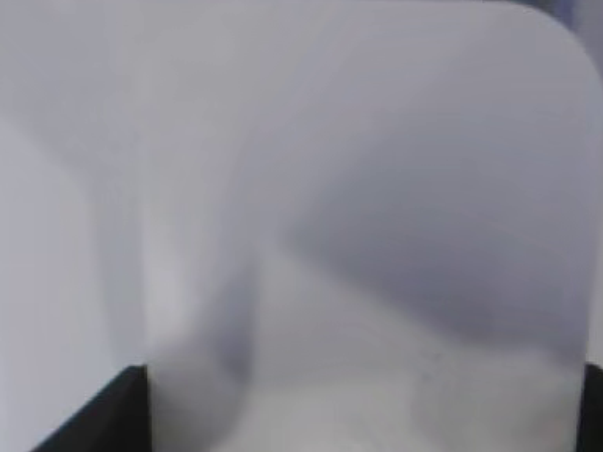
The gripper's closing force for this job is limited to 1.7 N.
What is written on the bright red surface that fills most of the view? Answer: The surface filling most of the view is pale grey rather than bright red, and no writing can be seen on it.
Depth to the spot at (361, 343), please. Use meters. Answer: 0.104
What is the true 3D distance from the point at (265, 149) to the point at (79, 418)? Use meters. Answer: 0.042
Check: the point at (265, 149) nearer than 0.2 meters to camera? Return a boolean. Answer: true
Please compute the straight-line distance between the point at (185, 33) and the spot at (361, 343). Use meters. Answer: 0.046
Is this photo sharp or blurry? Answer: It is very blurry, with hardly any fine detail visible.
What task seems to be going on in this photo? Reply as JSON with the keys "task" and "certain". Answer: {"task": "possibly holding or handling an object right in front of the camera", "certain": false}
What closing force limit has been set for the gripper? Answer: The gripper's closing force is limited to 1.7 N.
